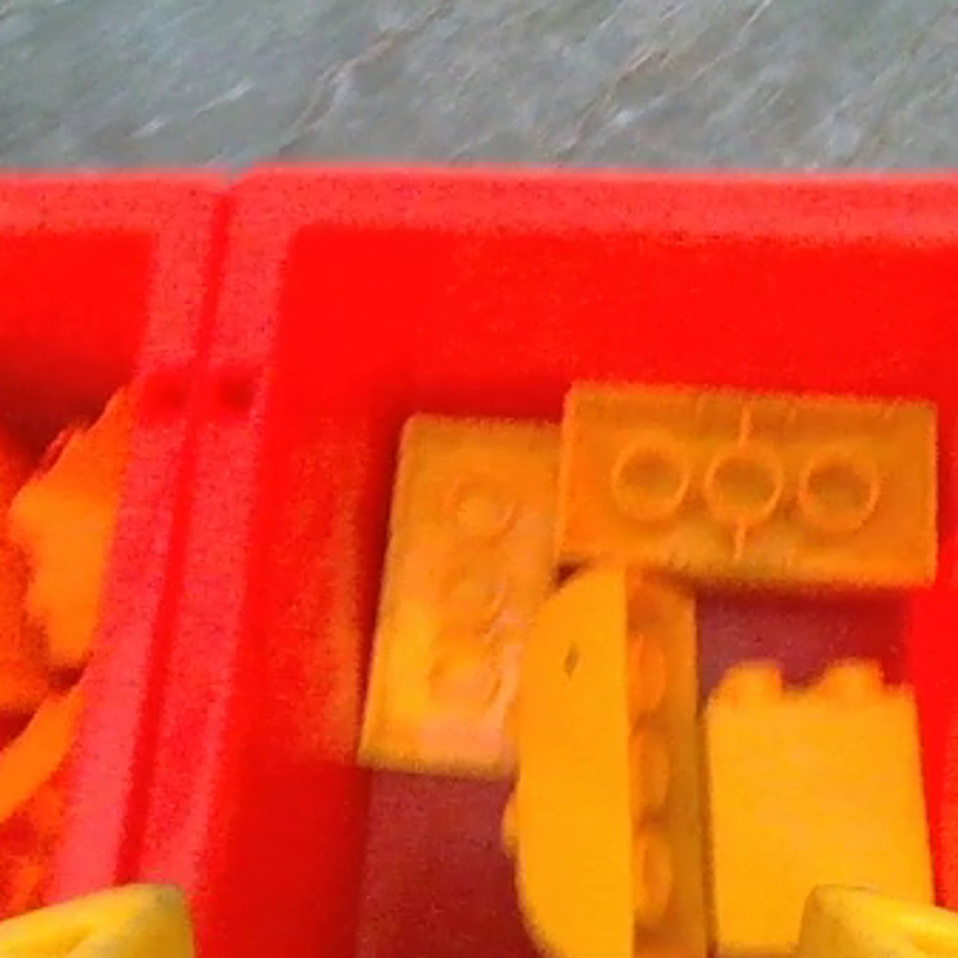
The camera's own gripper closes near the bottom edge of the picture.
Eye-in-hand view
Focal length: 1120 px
the small flat-faced yellow plastic brick at (723, 487) horizontal side vs hand: right
fingertip distance (the orange lego at (470, 552)) (mm): 114
the small flat-faced yellow plastic brick at (723, 487) along-axis offset from fingertips (mm): 107
remaining stroke from the fingertips to the yellow rectangular plastic brick at (811, 766) (mm): 68
the yellow rectangular plastic brick at (811, 766) sideways distance from gripper (mm): 49 right
